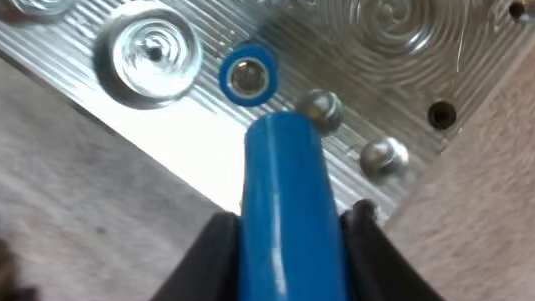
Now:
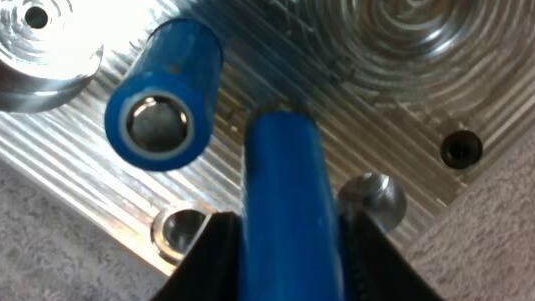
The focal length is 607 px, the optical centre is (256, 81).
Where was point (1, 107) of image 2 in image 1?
[137, 108]
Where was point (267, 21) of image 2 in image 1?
[304, 38]
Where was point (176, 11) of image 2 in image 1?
[247, 35]
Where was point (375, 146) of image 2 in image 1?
[384, 118]
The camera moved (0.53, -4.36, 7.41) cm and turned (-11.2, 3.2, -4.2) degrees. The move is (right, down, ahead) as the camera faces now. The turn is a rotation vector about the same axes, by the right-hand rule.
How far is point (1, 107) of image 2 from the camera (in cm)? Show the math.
Match in image 1: (137, 108)
Lens distortion: small
With the camera's turn undone = (137, 108) rotated by (11.2, -3.2, 4.2) degrees = (102, -22)
Shift in y = -22 - 107 = -129 px
Pixels from centre = -22 - 81 = -103 px
Depth = (focal length * move down - pixels from centre * move ahead) / shift = (607 * (-4.36) - (-103) * 7.41) / (-129) = (-2646.52 - (-763.23)) / (-129) = -1883.29 / (-129) = 14.6 cm
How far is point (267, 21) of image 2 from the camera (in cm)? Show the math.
Match in image 1: (304, 38)
Lens distortion: small
With the camera's turn undone = (304, 38) rotated by (11.2, -3.2, 4.2) degrees = (279, -82)
Shift in y = -82 - 21 = -103 px
Pixels from centre = -82 - 81 = -163 px
Depth = (focal length * move down - pixels from centre * move ahead) / shift = (607 * (-4.36) - (-163) * 7.41) / (-103) = (-2646.52 - (-1207.83)) / (-103) = -1438.69 / (-103) = 14.0 cm
